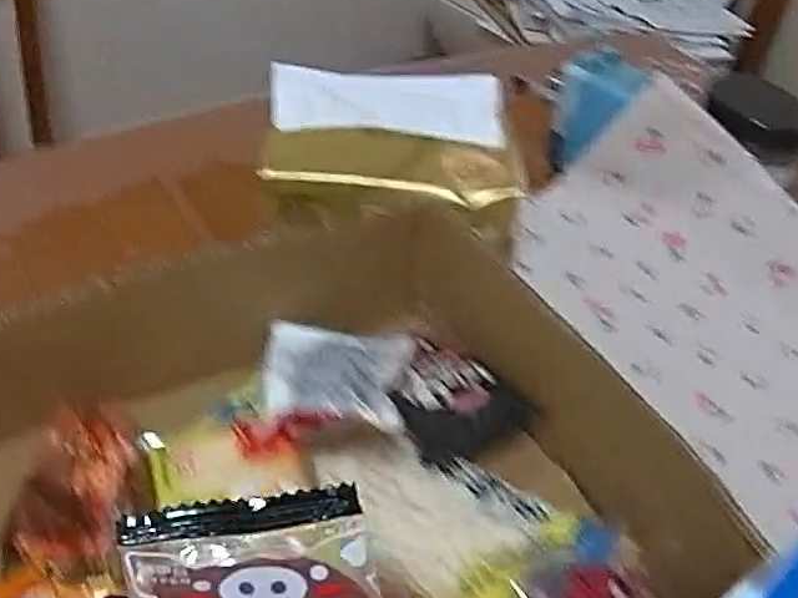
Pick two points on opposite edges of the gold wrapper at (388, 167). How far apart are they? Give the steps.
Actual span ≈ 13.3 cm
Opposite edges: (266, 145), (525, 192)
Span in pixels = √((525 - 266)² + (192 - 145)²) = 263 px
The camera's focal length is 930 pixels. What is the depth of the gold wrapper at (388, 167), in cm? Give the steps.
Depth = focal length × actual span / span in pixels = 930 × 13.3 / 263 = 47.0 cm
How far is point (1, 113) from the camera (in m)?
1.137
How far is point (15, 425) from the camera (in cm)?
38.0
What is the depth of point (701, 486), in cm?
28.7
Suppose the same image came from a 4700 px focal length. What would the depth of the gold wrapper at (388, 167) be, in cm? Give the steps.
Depth = focal length × actual span / span in pixels = 4700 × 13.3 / 263 = 237.7 cm
